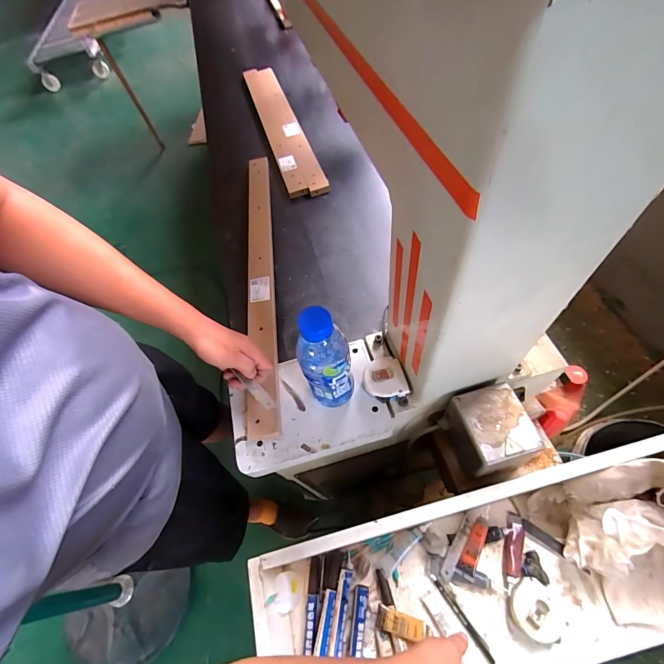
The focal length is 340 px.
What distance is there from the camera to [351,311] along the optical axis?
66.0cm

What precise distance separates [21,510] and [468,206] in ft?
1.183

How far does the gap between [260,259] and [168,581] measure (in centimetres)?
116.0

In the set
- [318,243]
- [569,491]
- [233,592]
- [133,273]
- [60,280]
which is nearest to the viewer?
[60,280]

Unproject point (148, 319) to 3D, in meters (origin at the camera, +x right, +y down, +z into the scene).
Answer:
(-0.243, -0.016, 0.449)

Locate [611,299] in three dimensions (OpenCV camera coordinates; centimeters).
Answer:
(105.6, -12.2, 130.7)

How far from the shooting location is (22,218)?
360 millimetres

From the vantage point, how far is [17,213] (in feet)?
1.176

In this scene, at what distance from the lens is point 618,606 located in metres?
0.482

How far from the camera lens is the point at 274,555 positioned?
471 mm

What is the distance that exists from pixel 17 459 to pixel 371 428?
0.404 m

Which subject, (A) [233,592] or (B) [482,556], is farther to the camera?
(A) [233,592]

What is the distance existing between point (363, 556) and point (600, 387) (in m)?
1.208

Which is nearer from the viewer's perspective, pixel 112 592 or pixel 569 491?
pixel 569 491

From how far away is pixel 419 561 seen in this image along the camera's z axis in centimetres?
53.2

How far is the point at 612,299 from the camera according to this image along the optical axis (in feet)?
4.270

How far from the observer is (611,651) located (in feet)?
1.500

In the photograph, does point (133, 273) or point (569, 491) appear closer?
point (133, 273)

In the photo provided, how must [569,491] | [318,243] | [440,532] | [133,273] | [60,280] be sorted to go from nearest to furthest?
1. [60,280]
2. [133,273]
3. [569,491]
4. [440,532]
5. [318,243]

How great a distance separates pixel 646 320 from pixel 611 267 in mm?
218

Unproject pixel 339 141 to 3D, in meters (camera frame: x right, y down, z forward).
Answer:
(0.020, -0.494, 0.893)

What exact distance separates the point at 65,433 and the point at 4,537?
0.082 meters

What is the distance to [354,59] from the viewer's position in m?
0.353
